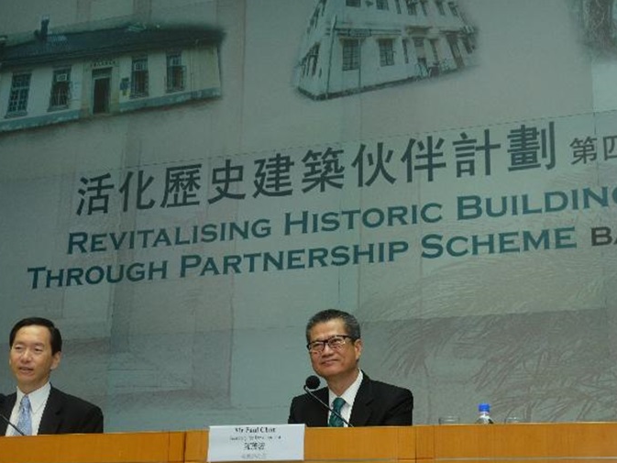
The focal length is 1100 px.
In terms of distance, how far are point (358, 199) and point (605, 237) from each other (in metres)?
1.01

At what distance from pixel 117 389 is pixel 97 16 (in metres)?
1.87

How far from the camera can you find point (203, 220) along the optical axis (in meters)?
4.80

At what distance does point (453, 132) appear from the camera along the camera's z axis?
4517 mm

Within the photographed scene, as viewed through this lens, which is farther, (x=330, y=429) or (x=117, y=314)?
(x=117, y=314)

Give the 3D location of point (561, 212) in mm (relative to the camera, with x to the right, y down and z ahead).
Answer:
(964, -73, 4227)

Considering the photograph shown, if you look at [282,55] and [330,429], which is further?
[282,55]

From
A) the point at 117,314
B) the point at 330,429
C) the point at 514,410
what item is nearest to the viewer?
the point at 330,429

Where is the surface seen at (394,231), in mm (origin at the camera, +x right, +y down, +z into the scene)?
(348, 0, 4472)

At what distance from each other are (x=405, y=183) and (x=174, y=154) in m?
1.10

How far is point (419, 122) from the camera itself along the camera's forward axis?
460 cm

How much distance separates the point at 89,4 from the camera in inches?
213

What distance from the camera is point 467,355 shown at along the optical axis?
4.17 m

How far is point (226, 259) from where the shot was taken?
4.70 meters

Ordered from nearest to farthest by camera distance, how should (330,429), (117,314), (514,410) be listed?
(330,429)
(514,410)
(117,314)

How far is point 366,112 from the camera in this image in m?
4.70

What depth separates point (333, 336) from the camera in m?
3.29

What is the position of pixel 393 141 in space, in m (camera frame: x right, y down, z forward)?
(0.35, -0.37, 4.61)

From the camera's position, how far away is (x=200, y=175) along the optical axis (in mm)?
4882

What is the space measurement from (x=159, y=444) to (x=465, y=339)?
1786mm

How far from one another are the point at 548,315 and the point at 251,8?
2014mm

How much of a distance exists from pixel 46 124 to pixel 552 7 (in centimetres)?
238

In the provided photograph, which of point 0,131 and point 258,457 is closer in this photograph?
point 258,457
